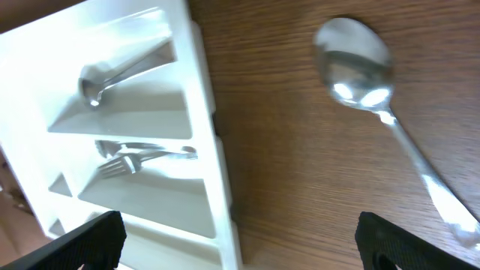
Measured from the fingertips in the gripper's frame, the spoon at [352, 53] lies 7.5 cm right, 5.3 cm up and 9.4 cm forward.
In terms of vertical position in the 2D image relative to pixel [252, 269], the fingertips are further up.
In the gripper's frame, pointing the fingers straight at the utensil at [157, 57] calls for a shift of 7.9 cm left and 4.1 cm up.
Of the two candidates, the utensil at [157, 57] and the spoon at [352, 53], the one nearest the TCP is the spoon.
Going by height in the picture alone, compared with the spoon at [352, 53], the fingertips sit lower.
